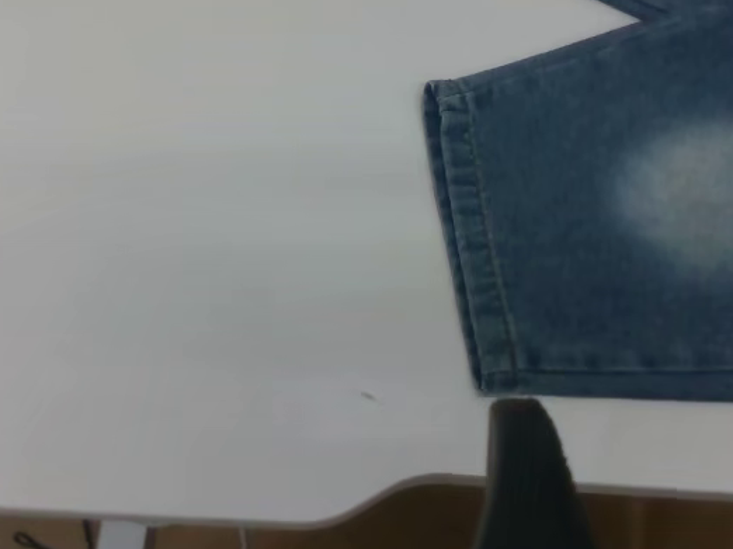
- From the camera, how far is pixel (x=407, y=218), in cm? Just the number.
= 46.9
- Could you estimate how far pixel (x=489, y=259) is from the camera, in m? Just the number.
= 0.456
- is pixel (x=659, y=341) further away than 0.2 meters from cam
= Yes.
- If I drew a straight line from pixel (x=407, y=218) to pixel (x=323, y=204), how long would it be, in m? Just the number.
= 0.047
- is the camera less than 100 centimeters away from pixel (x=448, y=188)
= Yes.
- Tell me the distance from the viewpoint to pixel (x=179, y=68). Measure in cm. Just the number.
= 51.9
